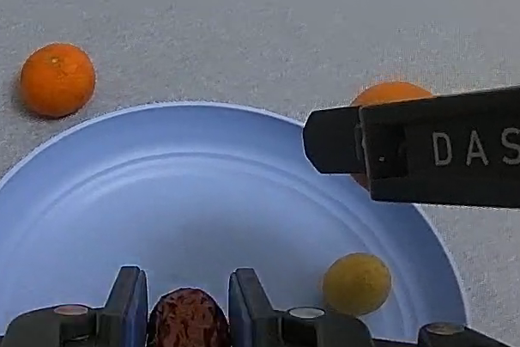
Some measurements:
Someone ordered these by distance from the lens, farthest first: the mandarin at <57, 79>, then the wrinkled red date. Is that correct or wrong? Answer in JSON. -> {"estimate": "correct"}
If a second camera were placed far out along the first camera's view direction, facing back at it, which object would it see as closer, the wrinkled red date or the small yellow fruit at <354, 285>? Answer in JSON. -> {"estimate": "the small yellow fruit"}
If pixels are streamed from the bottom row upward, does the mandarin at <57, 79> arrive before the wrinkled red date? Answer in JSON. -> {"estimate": "no"}
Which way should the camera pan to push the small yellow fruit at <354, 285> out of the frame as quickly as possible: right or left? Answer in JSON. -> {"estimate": "left"}
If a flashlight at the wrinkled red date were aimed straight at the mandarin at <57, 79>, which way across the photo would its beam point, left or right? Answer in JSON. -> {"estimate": "left"}
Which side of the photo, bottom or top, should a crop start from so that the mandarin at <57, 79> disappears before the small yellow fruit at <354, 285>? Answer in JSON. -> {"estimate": "top"}
